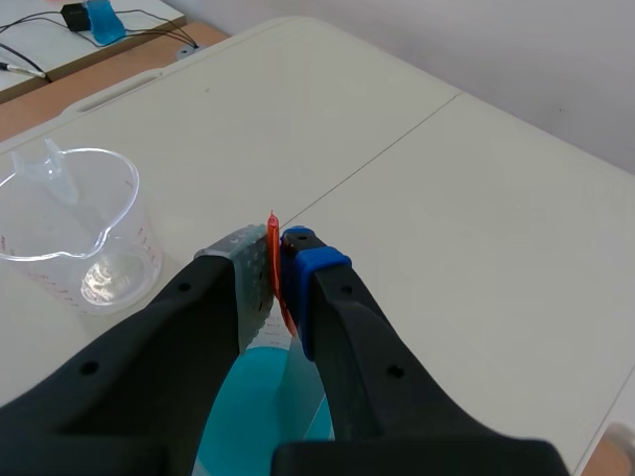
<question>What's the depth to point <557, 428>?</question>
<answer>258mm</answer>
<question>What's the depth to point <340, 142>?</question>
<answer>407mm</answer>
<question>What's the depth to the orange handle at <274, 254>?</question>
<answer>121mm</answer>
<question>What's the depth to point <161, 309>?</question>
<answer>80mm</answer>
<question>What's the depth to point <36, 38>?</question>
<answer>903mm</answer>
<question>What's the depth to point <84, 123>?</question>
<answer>414mm</answer>
